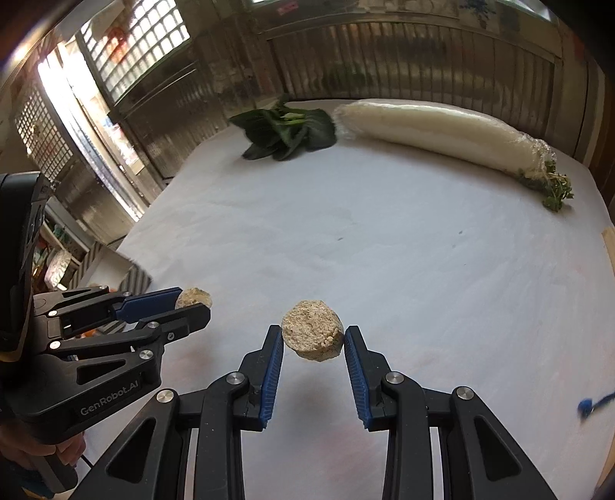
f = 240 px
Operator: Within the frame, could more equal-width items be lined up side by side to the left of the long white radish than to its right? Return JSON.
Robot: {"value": "yes"}
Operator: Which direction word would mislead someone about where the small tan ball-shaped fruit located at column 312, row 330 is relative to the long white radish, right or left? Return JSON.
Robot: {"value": "right"}
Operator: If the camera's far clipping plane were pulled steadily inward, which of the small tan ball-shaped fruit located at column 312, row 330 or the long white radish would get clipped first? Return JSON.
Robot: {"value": "the long white radish"}
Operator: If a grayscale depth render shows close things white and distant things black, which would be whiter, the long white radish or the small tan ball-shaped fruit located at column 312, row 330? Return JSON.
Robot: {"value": "the small tan ball-shaped fruit"}
